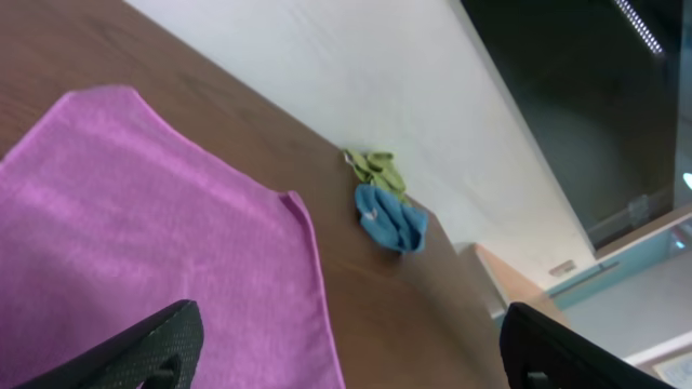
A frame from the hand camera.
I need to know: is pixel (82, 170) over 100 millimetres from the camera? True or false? true
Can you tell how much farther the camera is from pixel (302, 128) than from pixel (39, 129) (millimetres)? 441 millimetres
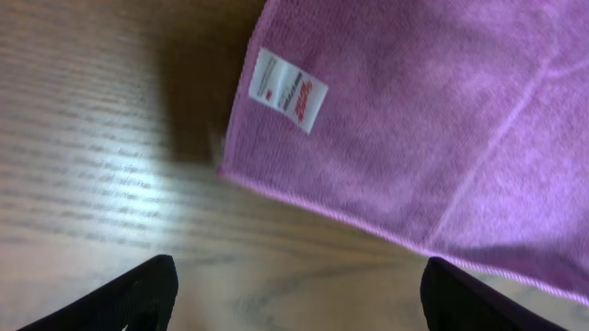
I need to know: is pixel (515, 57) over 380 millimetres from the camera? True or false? false
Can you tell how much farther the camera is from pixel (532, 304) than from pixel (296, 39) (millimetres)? 120 millimetres
